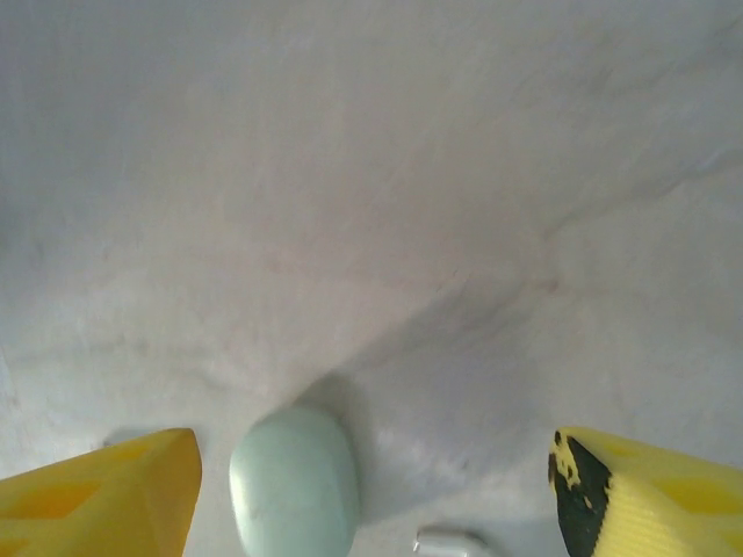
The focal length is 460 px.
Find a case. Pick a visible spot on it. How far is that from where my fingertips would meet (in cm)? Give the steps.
Where the fingertips would meet: at (373, 452), depth ≈ 9.3 cm
Case: at (294, 482), depth ≈ 14.9 cm
Forward = object depth − fingertip depth = 14.9 − 9.3 = 5.6 cm
Right of the fingertips ≈ -2.5 cm
Down from the fingertips ≈ 3.1 cm
Distance = √(forward² + right² + down²) = √(5.6² + (-2.5)² + 3.1²) = 6.9 cm
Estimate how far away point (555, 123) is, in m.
0.141
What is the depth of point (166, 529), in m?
0.080
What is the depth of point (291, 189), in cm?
16.4
